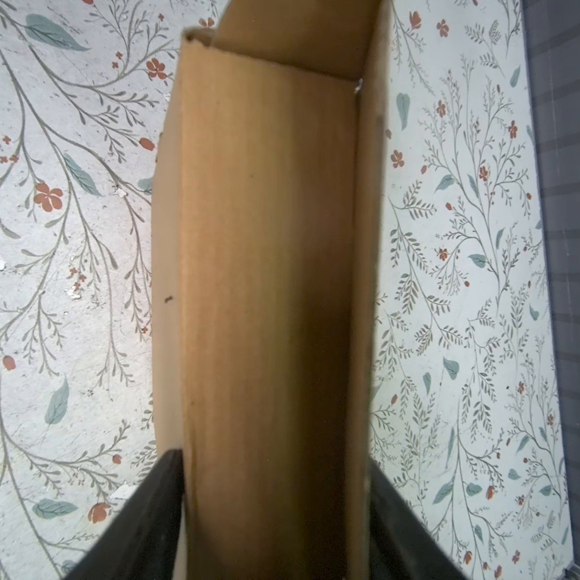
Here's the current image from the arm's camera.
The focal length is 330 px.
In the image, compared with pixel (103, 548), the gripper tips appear higher.
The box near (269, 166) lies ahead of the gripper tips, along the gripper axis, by 0.018 meters.
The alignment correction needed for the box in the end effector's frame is 0.001 meters to the left and 0.077 meters up.
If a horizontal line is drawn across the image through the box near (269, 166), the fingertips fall below it.
